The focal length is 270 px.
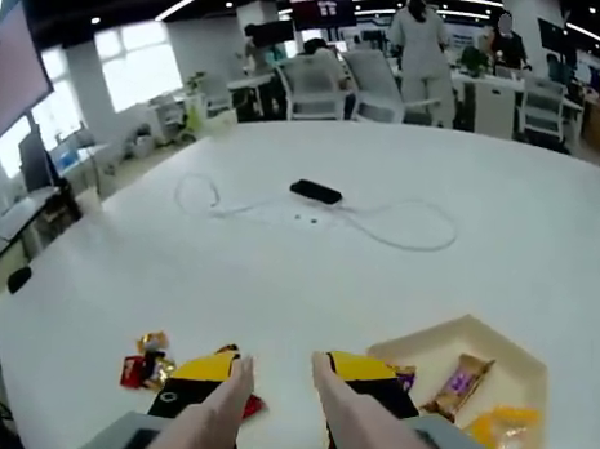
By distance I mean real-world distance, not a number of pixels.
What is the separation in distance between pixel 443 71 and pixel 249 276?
211.7 centimetres

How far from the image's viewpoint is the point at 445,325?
0.755 ft

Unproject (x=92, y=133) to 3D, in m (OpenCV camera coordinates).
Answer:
(-3.516, -1.583, 3.490)

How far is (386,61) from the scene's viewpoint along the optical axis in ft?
4.079

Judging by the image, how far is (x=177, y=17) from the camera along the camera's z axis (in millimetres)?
4086

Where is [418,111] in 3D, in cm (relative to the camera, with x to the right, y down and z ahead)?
(73.7, -69.1, 147.0)

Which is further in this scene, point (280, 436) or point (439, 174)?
point (439, 174)

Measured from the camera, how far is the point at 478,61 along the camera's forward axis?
198.6 centimetres

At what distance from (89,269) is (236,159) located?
0.504 metres

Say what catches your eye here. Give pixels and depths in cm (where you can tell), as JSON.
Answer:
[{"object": "cream tray-like container", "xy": [511, 359]}, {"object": "looping white cable", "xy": [392, 244]}, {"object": "white table", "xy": [511, 243], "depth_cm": 33.2}, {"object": "red bar", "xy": [249, 407]}, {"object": "orange packet", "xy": [503, 429]}, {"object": "purple-brown bar", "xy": [453, 378], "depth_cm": 19.2}]

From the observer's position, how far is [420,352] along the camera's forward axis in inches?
9.11

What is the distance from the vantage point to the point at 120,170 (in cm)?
378.3

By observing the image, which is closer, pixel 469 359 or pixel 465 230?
pixel 469 359

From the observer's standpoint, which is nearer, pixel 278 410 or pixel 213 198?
pixel 278 410

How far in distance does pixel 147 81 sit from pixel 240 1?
2.862m

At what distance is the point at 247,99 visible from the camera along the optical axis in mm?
3498

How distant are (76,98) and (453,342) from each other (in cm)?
530.3

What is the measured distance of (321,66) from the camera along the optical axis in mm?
1710
